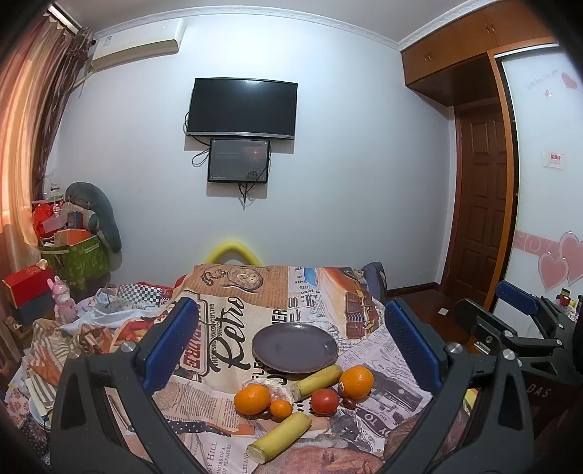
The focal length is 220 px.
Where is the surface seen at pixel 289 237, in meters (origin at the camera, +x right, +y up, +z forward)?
(-0.017, -0.019, 1.619)

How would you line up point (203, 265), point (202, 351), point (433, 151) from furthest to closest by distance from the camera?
point (433, 151), point (203, 265), point (202, 351)

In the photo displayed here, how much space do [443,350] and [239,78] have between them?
1.672m

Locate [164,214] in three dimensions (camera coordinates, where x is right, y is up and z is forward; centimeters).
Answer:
(-88.3, 14.1, 137.3)

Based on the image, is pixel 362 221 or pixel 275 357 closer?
pixel 275 357

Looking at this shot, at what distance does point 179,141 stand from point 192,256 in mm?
812

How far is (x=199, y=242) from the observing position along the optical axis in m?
1.474

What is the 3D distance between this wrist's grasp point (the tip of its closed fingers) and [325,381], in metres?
0.331

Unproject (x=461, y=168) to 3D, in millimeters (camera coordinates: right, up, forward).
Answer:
(1714, 671, 1723)

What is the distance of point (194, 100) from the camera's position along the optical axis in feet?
3.941

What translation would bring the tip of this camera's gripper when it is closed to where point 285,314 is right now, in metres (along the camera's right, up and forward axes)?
(-0.020, -0.199, 0.498)

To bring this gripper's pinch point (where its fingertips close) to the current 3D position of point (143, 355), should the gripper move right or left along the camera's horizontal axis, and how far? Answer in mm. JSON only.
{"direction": "left", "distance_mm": 56}

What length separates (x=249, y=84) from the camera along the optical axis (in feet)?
4.144

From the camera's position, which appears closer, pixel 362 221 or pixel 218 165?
pixel 218 165

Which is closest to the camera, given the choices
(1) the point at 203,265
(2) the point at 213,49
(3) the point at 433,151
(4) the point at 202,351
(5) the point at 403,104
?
(4) the point at 202,351

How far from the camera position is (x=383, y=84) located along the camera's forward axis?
60.27 inches

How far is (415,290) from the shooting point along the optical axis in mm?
2049

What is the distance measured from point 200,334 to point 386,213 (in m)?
1.703

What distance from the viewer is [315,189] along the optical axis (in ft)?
5.215

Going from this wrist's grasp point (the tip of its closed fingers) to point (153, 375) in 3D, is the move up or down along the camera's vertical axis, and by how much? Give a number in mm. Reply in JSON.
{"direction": "down", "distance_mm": 19}

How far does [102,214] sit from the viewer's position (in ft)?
3.673

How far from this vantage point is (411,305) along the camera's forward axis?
1.813m

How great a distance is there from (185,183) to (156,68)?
99.6cm

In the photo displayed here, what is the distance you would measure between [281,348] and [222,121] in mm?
1358

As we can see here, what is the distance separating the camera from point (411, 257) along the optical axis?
1952 mm

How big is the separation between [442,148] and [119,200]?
2.914m
